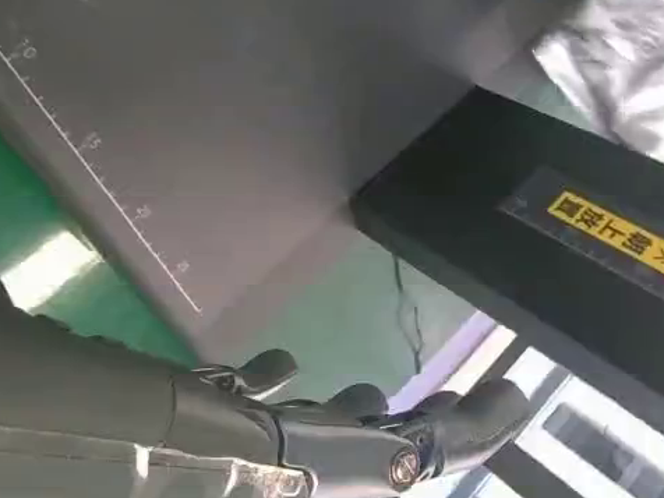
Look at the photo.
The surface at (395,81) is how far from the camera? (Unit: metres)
0.388 m.

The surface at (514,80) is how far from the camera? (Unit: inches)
19.4 in.

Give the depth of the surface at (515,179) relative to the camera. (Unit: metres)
0.392 m.

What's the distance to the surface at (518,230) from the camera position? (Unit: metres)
0.368 m.

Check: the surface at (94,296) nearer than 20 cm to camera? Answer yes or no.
No.

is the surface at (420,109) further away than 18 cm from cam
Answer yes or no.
Yes.

